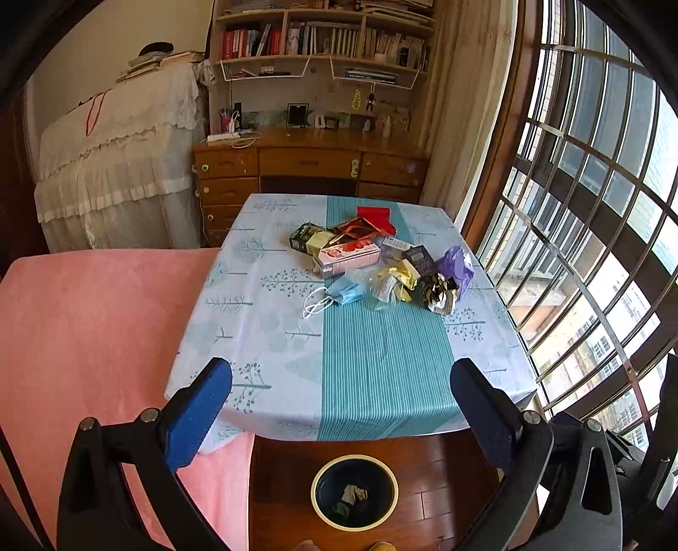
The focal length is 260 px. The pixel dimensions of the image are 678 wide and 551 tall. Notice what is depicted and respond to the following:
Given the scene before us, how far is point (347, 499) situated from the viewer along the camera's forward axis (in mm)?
677

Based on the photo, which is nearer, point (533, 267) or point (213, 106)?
point (533, 267)

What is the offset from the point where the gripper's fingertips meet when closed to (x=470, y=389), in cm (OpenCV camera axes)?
(5.3, 0.6, -4.2)

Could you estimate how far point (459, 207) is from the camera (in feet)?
3.189

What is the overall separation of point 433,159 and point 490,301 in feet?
2.652

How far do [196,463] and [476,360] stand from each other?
55.8 cm

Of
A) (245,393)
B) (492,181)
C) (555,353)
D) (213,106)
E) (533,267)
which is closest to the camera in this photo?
(245,393)

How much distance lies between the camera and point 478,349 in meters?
0.438

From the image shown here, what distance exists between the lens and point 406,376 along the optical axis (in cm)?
39.0

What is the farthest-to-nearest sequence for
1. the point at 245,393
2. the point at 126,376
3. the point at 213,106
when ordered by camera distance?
the point at 213,106 > the point at 126,376 > the point at 245,393

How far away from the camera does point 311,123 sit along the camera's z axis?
138.5cm

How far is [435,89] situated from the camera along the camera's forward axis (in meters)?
0.947

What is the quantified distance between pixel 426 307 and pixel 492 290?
0.216m

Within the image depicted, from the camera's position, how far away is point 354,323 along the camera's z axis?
18.02 inches

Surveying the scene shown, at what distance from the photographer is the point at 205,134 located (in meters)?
1.188

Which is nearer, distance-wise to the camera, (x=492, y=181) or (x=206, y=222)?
(x=492, y=181)

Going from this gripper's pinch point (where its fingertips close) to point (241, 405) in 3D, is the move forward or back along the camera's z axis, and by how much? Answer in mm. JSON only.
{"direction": "forward", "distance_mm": 197}

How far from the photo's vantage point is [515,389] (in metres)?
0.375

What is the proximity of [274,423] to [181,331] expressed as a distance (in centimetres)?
35.9

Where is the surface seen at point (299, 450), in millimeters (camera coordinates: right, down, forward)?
(-142, 606, 824)

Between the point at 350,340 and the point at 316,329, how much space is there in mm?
60

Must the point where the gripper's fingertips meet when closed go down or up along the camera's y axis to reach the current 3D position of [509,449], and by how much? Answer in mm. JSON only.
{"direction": "down", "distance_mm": 17}

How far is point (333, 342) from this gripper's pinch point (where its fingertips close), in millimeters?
301

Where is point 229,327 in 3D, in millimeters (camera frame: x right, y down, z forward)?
(-188, 70, 421)

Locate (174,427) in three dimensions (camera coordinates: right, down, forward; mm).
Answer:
(-52, 45, 63)

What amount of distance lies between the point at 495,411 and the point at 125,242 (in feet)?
5.724

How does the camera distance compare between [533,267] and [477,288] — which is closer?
[477,288]
